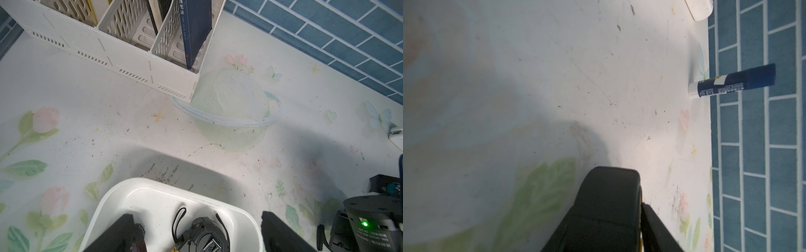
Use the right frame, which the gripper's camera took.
To aim the arm at the blue glue stick at (730, 81), jog it 17 cm to the right and 6 cm up.
The blue glue stick at (730, 81) lies ahead of the gripper tips, along the gripper axis, by 15 cm.
To point straight at the black rounded case at (606, 207), the robot's hand shifts in its camera picture up.
